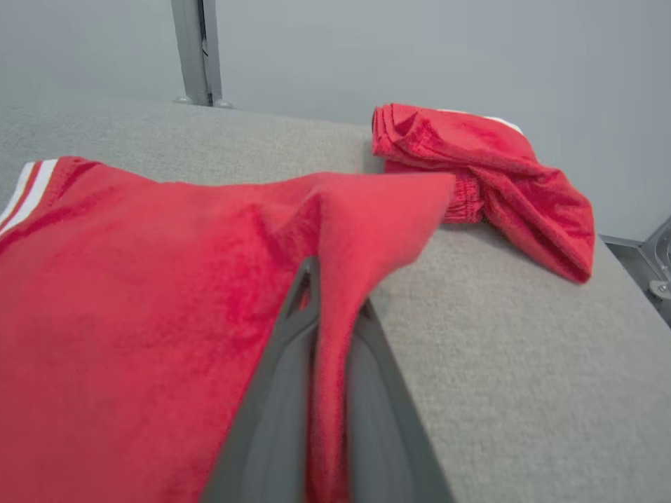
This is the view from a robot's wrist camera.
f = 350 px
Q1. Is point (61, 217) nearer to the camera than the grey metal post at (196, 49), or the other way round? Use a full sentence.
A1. Of point (61, 217) and the grey metal post at (196, 49), the one nearer the lens is point (61, 217).

